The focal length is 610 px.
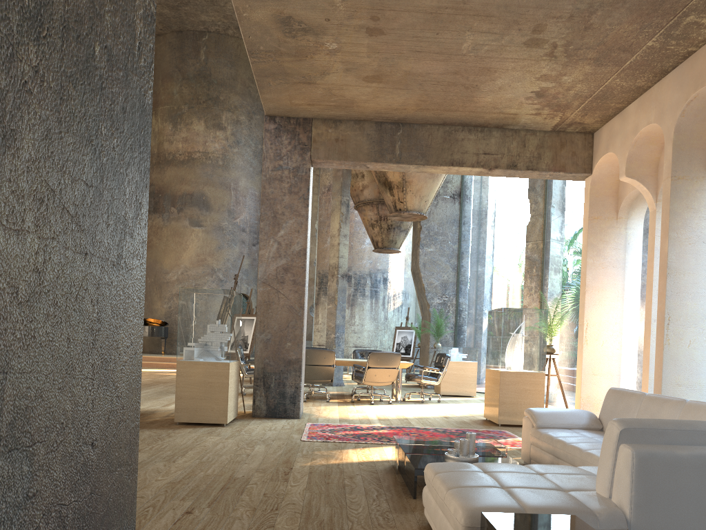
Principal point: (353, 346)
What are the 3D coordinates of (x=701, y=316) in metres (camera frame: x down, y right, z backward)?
(-0.30, 3.46, -6.02)

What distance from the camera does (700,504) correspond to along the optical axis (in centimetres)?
247

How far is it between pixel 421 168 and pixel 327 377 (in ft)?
12.3

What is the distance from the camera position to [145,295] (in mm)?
21545

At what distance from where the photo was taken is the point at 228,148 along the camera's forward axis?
21.3 meters

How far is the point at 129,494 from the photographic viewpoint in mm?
1149

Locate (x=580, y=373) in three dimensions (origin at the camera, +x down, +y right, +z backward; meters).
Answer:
(0.35, 3.00, -7.96)

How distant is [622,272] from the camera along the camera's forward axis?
795cm

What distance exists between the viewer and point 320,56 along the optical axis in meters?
6.06

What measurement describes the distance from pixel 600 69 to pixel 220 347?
936 inches

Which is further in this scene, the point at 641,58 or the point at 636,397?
the point at 641,58

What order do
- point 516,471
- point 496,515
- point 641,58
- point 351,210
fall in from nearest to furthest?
1. point 496,515
2. point 516,471
3. point 641,58
4. point 351,210

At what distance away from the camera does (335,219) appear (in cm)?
1391

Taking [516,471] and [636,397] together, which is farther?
[636,397]

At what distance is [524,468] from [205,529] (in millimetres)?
1705

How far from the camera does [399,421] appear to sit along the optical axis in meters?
7.90

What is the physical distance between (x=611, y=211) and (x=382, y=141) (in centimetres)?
313

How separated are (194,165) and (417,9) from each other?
17293 mm

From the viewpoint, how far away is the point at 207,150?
828 inches

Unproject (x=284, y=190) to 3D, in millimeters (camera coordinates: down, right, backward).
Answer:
(-2003, -877, -7744)

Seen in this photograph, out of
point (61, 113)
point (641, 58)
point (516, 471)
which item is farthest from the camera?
point (641, 58)

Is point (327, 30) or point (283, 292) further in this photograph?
point (283, 292)

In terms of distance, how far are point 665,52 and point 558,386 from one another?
2238 cm
